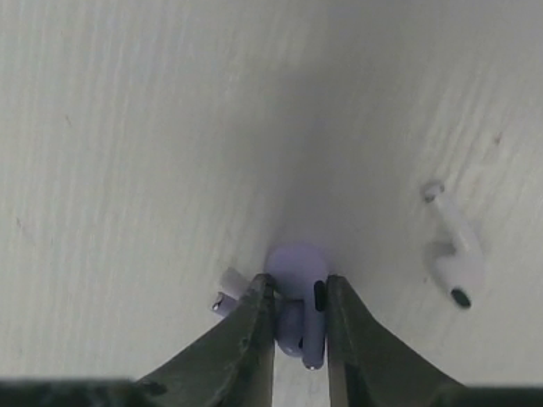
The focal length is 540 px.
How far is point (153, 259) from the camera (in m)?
0.154
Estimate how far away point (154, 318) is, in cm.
16.0
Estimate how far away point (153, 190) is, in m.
0.147
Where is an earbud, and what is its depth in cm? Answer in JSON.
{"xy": [458, 270], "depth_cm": 14.0}
